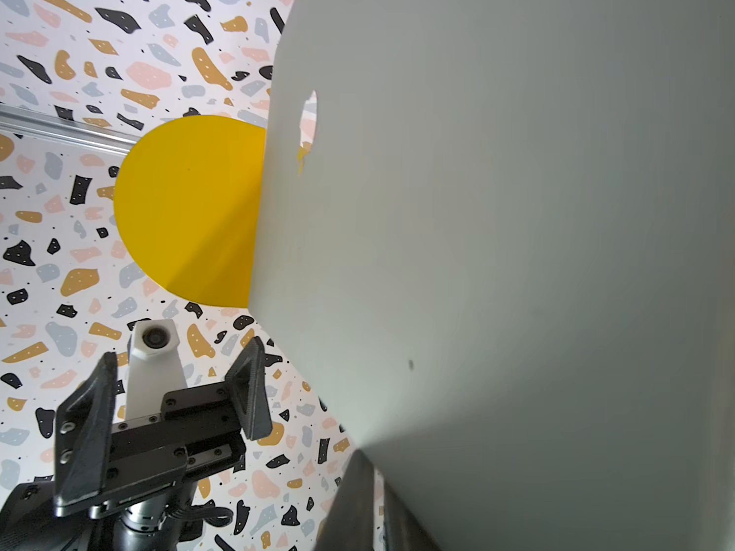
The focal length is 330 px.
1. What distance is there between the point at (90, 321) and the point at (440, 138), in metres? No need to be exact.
Around 0.79 m.
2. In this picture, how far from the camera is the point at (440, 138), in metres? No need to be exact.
Around 0.07 m.
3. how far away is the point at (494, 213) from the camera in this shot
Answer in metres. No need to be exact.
Around 0.05 m.
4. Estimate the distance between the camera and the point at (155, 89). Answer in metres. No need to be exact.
Around 0.54 m.
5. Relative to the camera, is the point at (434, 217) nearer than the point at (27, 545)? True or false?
True.
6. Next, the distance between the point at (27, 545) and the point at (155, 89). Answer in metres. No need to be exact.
Around 0.55 m.
